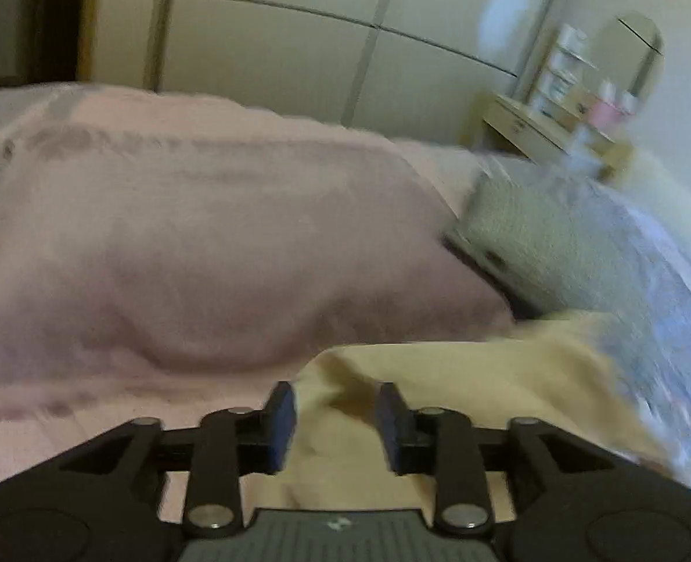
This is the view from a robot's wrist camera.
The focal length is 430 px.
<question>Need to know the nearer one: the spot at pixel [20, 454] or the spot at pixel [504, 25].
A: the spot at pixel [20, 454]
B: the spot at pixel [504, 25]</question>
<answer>A</answer>
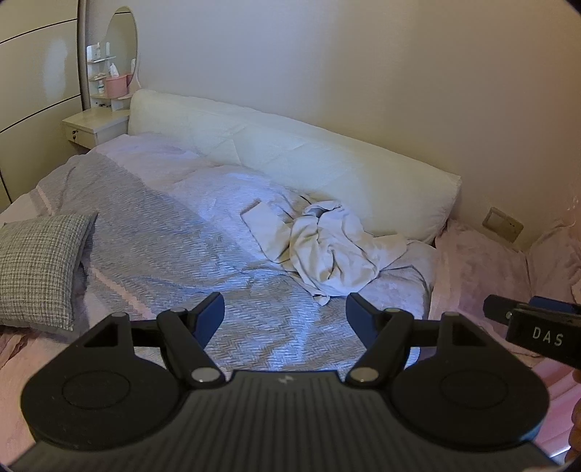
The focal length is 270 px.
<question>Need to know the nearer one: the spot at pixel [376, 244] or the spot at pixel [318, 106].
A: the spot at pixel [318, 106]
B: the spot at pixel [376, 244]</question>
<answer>B</answer>
